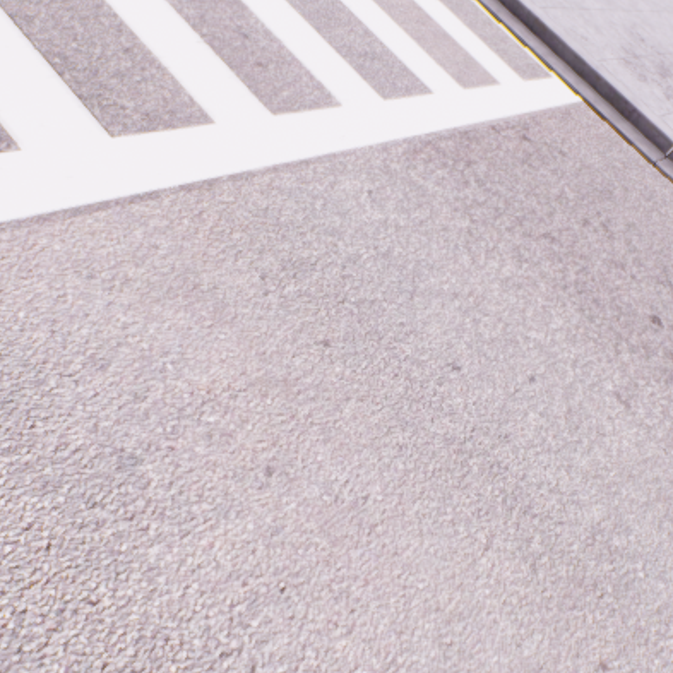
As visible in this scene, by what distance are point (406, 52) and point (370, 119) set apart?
1.73 m

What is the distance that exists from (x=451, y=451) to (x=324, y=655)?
4.77 ft

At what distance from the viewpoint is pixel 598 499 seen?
353cm

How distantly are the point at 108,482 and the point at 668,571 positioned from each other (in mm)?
3504

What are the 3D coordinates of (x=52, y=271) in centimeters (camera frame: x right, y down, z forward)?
(-154, -33, 328)

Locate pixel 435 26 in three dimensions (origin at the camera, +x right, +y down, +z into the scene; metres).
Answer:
(1.33, -3.90, 7.42)

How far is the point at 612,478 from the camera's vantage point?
3687 millimetres

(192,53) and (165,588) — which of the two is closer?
(165,588)

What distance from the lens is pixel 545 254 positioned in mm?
5153

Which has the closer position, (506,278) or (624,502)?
(624,502)

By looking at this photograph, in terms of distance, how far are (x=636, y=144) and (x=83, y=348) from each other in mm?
7557

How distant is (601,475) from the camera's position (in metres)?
3.67

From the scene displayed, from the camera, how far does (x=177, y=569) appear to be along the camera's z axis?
2485 millimetres

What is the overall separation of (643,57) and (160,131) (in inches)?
345

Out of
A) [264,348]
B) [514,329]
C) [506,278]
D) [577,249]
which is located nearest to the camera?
[264,348]

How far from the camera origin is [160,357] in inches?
124

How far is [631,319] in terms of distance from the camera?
5004 mm

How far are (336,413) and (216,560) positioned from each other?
1.10 meters

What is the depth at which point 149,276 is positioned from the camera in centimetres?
347

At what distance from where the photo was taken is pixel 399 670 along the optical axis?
2473 millimetres

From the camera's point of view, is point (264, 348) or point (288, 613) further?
point (264, 348)

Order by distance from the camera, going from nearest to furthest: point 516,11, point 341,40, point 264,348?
point 264,348
point 341,40
point 516,11

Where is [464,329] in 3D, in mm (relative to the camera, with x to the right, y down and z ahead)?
(998, -34, 4126)
